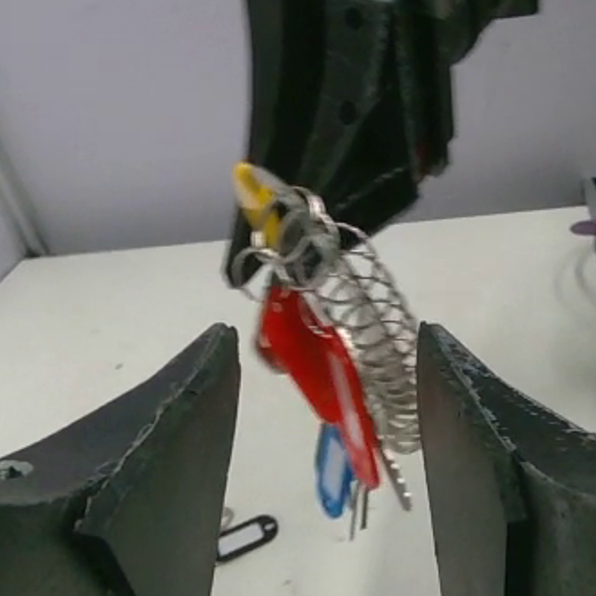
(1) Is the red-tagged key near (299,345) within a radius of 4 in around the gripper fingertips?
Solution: Yes.
